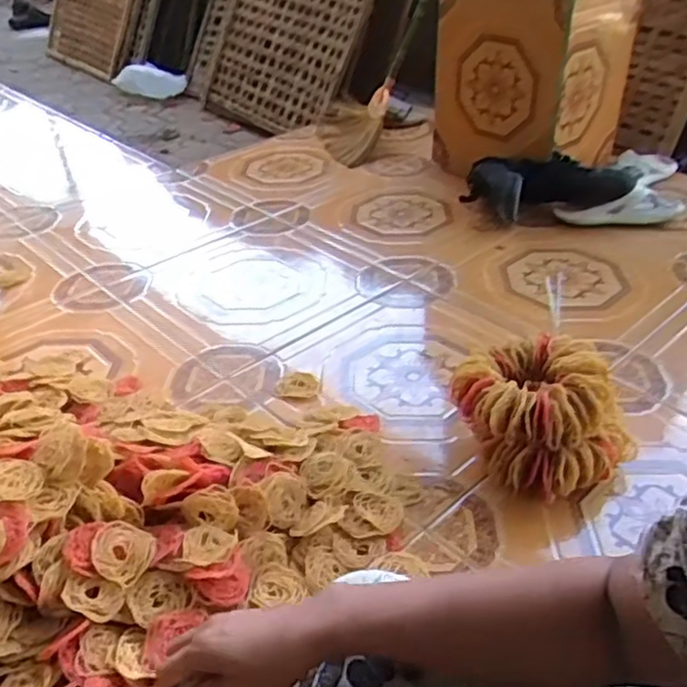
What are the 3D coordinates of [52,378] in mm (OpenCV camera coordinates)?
(-426, 51, 1007)

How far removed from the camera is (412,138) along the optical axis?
1850 mm

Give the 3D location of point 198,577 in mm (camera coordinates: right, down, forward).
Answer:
(-144, 232, 683)

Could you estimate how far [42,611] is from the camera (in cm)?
67.1

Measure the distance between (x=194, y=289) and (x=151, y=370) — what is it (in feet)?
0.783

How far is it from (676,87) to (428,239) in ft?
2.516

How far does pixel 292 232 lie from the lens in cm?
145.2

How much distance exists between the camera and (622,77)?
65.14 inches

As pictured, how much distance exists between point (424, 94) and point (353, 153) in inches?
29.56

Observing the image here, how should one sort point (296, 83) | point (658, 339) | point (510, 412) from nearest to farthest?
point (510, 412) < point (658, 339) < point (296, 83)

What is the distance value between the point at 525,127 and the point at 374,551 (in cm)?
110.3

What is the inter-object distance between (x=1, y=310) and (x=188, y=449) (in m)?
0.643

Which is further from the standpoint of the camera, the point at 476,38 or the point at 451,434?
the point at 476,38

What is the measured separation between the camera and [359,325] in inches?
45.41

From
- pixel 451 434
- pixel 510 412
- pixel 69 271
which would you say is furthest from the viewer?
pixel 69 271

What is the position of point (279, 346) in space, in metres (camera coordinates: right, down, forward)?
(-0.105, 0.005, 1.127)

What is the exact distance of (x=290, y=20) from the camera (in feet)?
7.049

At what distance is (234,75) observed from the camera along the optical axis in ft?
7.594

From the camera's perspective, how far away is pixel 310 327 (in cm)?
117.3

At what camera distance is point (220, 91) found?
92.57 inches

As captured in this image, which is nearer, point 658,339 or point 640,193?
point 658,339

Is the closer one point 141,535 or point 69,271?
point 141,535

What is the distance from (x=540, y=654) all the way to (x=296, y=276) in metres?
0.911
